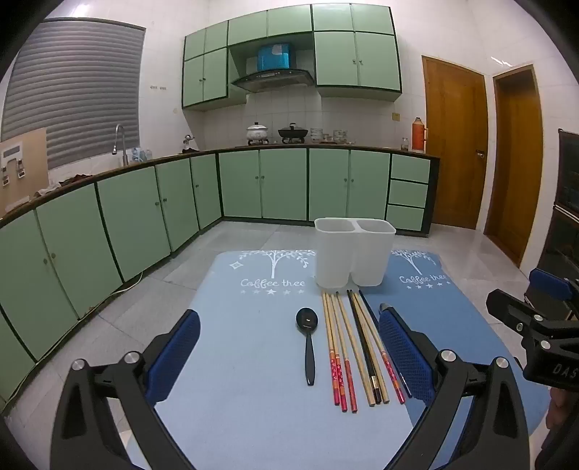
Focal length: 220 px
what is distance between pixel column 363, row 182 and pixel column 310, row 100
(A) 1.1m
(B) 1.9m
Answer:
A
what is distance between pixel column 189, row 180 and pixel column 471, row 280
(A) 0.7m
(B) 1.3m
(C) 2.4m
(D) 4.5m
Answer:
C
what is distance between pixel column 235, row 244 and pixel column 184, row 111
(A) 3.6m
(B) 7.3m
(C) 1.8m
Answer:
C
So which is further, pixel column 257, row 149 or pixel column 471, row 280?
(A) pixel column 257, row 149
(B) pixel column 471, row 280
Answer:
A
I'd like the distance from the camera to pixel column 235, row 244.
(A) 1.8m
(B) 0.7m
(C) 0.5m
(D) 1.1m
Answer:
A
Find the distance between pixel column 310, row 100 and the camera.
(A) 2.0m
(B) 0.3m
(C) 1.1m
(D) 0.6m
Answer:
A
